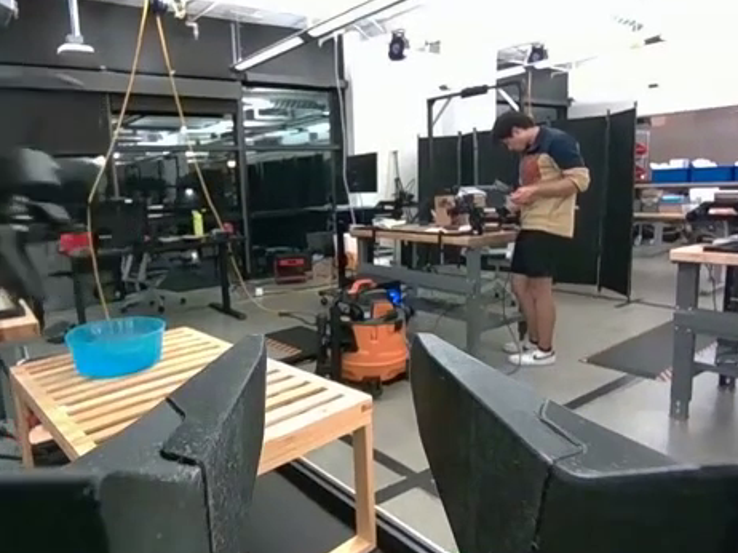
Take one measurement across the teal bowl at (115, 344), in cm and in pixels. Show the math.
Actual size ≈ 10.3 cm
Edges: (71, 353), (161, 340)
Size in the image = √((161 - 71)² + (353 - 340)²) = 91 px
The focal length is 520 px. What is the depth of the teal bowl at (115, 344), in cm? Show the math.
Distance = focal length × actual size / size in the image = 520 × 10.3 / 91 = 58.9 cm
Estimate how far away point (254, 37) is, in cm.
492.2
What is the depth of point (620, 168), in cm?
440.5
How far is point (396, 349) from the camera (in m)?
3.237
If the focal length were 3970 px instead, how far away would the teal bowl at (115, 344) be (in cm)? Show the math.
Distance = focal length × actual size / size in the image = 3970 × 10.3 / 91 = 449.4 cm
